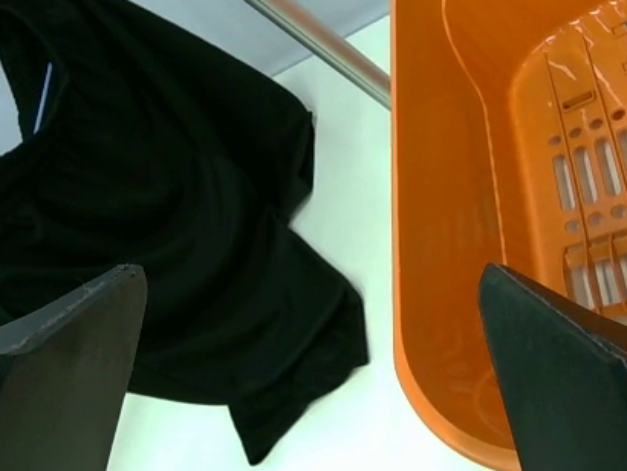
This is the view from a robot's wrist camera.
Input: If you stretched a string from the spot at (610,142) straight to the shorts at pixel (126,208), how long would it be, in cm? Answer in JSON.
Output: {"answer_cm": 40.5}
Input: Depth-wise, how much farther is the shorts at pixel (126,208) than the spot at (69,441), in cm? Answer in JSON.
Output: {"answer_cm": 43.8}
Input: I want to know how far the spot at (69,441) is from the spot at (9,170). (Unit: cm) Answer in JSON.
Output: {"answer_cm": 41.2}
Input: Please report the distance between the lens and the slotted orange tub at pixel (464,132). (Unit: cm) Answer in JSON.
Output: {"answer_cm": 42.1}
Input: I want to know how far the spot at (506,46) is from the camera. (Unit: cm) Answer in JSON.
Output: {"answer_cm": 48.1}
